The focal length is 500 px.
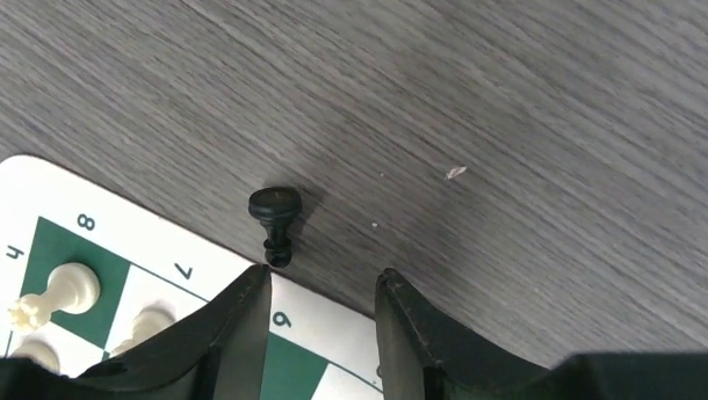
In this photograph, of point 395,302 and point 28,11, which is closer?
point 395,302

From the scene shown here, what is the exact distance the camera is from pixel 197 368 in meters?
0.073

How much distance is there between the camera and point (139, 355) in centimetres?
7.9

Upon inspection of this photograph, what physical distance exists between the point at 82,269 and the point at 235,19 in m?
0.098

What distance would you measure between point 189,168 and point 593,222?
12.0 centimetres

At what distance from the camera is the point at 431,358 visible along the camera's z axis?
7.8 cm

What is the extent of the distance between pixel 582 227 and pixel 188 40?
0.126m

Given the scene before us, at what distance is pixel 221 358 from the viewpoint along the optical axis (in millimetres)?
80

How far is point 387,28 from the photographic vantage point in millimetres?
140

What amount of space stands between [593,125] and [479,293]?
0.056 metres

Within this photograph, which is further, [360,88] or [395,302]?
[360,88]

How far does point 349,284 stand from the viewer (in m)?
0.156

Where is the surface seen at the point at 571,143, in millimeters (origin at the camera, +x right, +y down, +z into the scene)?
(59, -15, 139)

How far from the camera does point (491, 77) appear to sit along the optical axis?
139 millimetres

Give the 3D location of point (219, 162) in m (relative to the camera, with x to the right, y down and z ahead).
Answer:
(-0.042, -0.011, 0.155)

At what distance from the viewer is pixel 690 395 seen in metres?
0.033

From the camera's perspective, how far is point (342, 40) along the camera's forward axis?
0.467ft

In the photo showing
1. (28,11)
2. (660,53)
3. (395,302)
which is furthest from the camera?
(28,11)

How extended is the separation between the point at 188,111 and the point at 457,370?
116mm

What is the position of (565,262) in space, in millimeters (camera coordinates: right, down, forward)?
(60, 18, 146)

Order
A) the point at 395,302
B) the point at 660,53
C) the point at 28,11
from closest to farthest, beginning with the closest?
the point at 395,302 < the point at 660,53 < the point at 28,11

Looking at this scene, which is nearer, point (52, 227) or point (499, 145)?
point (499, 145)

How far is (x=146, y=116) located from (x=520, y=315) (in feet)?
0.426
